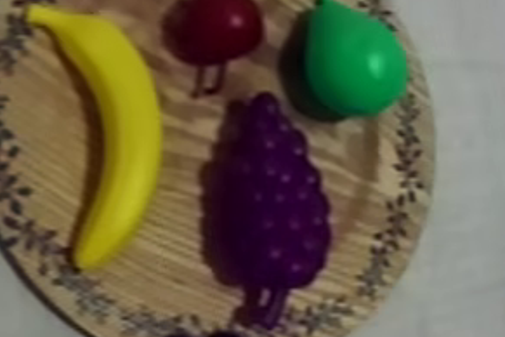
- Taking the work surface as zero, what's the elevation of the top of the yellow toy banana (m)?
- It reaches 0.041 m.
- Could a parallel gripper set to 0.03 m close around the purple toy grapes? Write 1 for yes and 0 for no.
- 0
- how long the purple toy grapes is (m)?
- Maybe 0.110 m.
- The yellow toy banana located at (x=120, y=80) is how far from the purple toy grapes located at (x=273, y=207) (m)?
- The distance is about 0.112 m.
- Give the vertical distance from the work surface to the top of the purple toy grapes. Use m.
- Its top is 0.053 m up.
